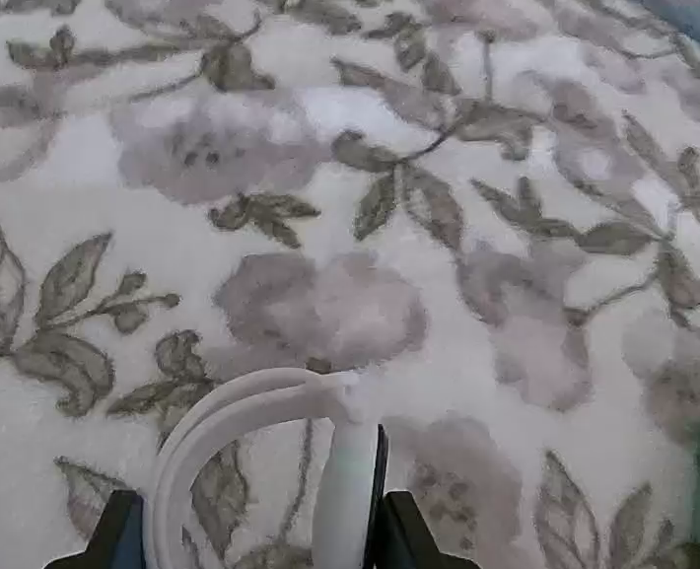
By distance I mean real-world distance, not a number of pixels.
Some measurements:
distance from the spot at column 671, row 342 to the spot at column 680, row 410: 2.8 cm.
lens-to-spot at column 0, row 487 distance: 14.8 cm.
distance from camera to the spot at column 224, row 79: 22.8 cm.
the spot at column 0, row 487 to the spot at column 224, row 79 dist: 17.1 cm.
closest between the spot at column 680, row 410 and the spot at column 209, row 545: The spot at column 209, row 545.
nearest to cam (the spot at column 671, row 342|the spot at column 437, row 380): The spot at column 437, row 380.
depth reading for the spot at column 58, row 187: 19.2 cm.
